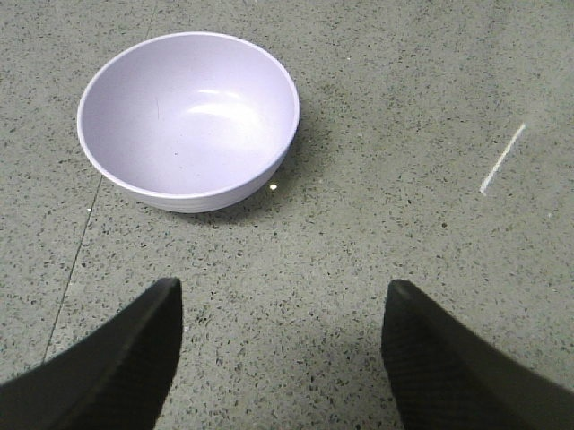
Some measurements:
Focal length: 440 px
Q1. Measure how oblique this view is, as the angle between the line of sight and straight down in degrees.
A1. 29°

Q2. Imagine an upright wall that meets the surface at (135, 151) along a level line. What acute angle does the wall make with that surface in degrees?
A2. 42°

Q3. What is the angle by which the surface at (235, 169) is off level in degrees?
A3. 13°

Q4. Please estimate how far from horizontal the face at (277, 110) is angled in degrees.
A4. 65°

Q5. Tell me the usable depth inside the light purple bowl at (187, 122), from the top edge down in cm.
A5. 5.0 cm

